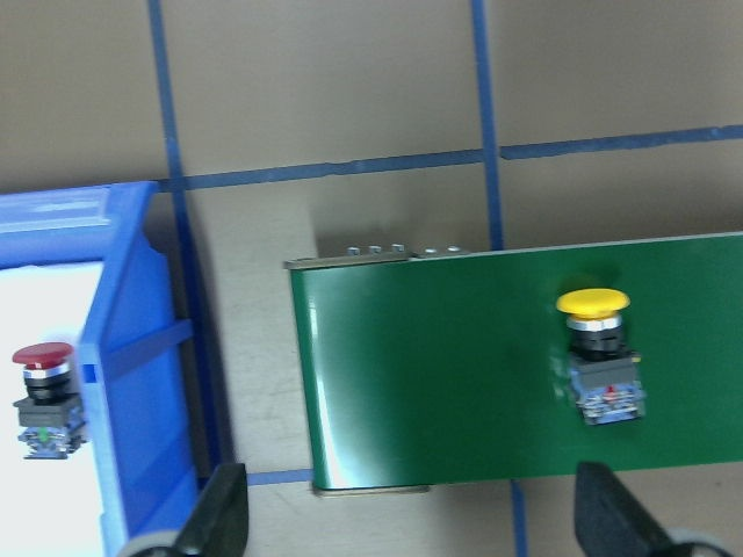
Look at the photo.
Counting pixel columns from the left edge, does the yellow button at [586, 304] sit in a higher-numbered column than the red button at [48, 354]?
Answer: yes
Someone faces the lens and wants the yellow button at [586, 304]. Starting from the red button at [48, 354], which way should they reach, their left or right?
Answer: left
